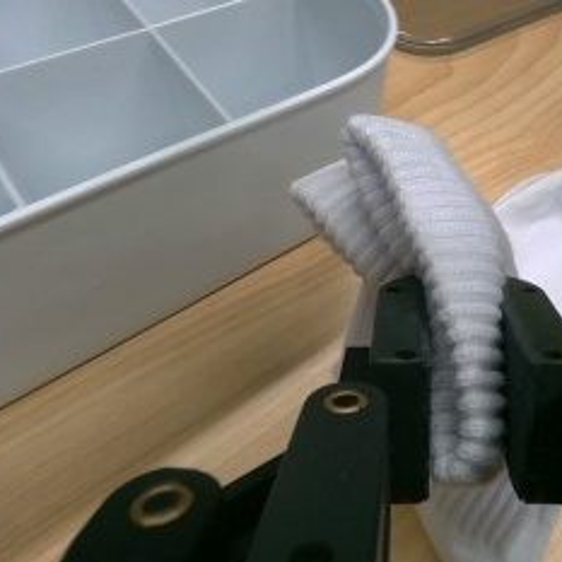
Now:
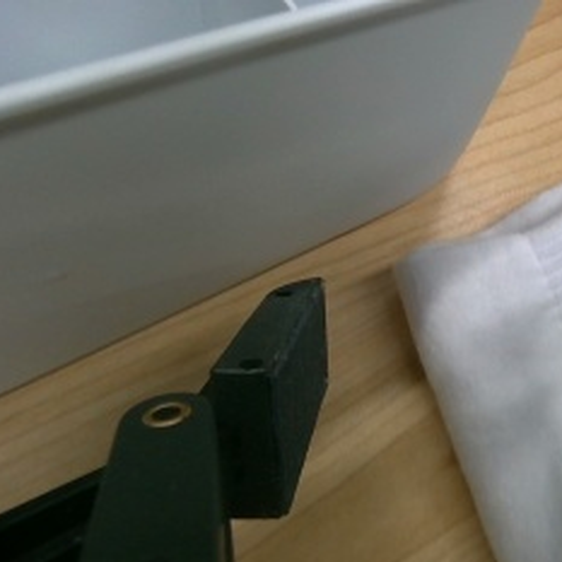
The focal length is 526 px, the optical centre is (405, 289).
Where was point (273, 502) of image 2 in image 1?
on the gripper
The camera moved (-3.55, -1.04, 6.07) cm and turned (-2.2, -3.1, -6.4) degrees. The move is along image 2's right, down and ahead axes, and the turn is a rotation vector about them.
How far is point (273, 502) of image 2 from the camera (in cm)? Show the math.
Same point in image 1: it moves with the camera, so can't triangulate
Depth ≈ 7.9 cm
